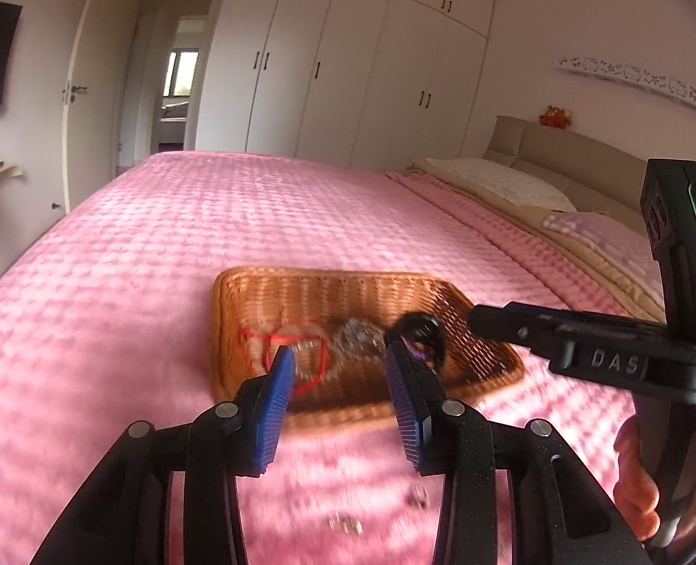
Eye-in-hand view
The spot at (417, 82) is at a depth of 190 centimetres.
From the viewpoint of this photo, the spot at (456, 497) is 5 centimetres away.
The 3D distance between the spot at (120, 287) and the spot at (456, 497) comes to 40 centimetres.
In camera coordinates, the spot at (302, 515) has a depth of 16 centimetres.
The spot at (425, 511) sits 18 centimetres from the camera.
